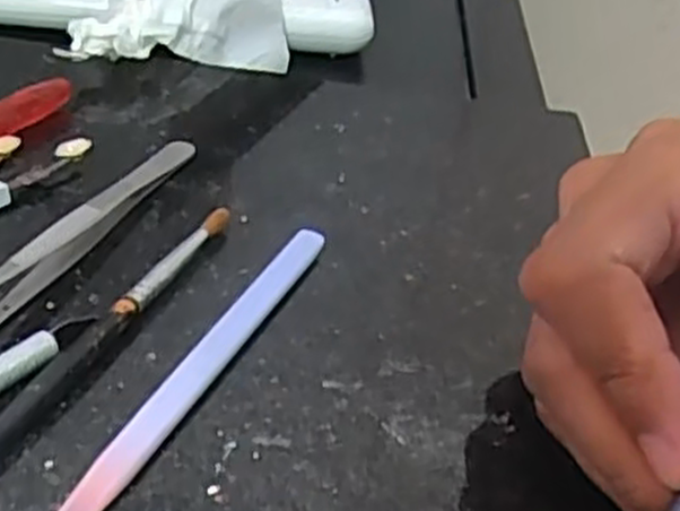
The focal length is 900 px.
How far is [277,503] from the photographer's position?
0.654 feet

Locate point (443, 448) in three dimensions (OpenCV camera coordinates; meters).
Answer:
(0.024, 0.047, 0.221)

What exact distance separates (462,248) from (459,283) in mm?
18

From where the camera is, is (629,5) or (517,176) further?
(629,5)

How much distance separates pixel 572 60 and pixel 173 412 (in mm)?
1040

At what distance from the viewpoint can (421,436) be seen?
222mm

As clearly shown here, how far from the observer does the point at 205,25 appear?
0.35 metres

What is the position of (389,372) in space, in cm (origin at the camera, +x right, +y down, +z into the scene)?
(1.2, 3.1, 23.7)

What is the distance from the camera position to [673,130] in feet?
0.66

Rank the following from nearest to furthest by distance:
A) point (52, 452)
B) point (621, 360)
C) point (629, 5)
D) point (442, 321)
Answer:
point (621, 360), point (52, 452), point (442, 321), point (629, 5)

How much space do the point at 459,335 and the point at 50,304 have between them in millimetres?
113

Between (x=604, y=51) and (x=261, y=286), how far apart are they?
995mm

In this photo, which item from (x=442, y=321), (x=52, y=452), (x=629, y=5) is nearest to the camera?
(x=52, y=452)

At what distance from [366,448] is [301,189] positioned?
109 millimetres

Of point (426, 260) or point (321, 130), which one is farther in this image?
point (321, 130)

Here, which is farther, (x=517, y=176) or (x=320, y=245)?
(x=517, y=176)

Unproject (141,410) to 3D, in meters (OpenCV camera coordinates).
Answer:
(-0.047, 0.037, 0.211)

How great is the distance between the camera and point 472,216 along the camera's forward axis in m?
0.30

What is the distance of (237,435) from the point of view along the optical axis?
213 millimetres

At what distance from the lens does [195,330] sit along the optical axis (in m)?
0.24

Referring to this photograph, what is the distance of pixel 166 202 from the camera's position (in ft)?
0.92

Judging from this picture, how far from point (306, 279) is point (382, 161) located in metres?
0.07

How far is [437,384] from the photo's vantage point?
23.8 cm
